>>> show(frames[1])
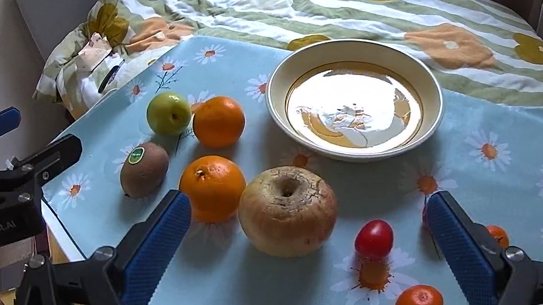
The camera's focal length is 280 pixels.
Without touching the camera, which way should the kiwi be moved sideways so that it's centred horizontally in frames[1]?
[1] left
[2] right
2
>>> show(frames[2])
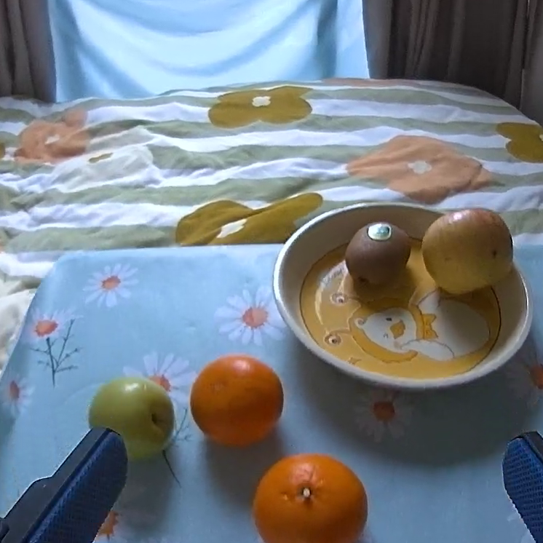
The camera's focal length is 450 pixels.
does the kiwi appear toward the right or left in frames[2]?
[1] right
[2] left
1
